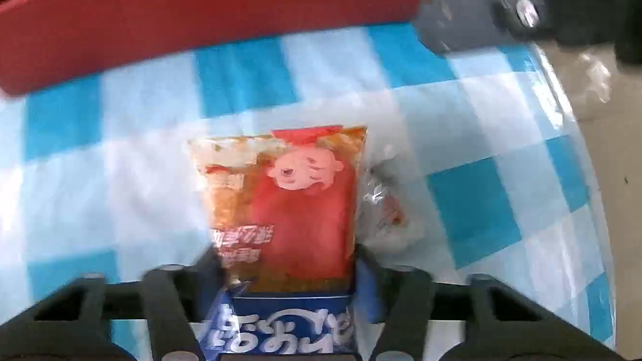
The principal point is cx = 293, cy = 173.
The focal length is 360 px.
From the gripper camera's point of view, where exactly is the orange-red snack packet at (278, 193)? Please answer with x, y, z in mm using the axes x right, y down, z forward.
(-4, 8, 125)

